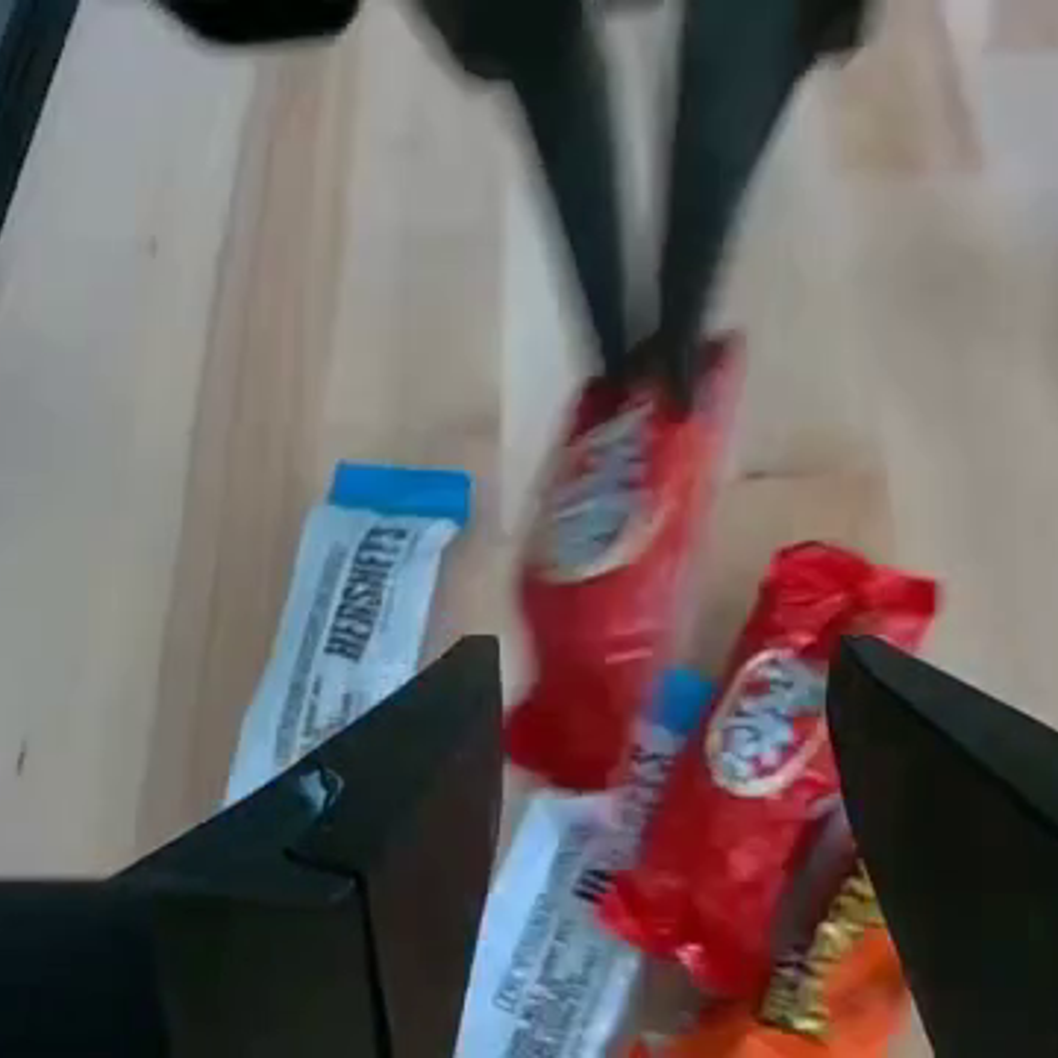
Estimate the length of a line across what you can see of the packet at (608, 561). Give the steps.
True size ≈ 5.9 cm
Edges: (550, 784), (655, 386)
Apparent size = sqrt((655 - 550)^2 + (784 - 386)^2) = 412 px
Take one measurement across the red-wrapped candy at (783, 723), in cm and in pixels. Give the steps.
True size ≈ 8.6 cm
Edges: (676, 957), (860, 556)
Apparent size = sqrt((860 - 676)^2 + (957 - 556)^2) = 441 px
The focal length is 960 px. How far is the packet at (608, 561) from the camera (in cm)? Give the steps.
Depth = focal length * true size / apparent size = 960 * 5.9 / 412 = 13.7 cm
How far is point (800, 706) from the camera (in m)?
0.178
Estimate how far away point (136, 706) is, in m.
0.201
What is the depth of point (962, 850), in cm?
7.7
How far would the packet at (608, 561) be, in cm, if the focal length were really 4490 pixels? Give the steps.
Depth = focal length * true size / apparent size = 4490 * 5.9 / 412 = 64.3 cm
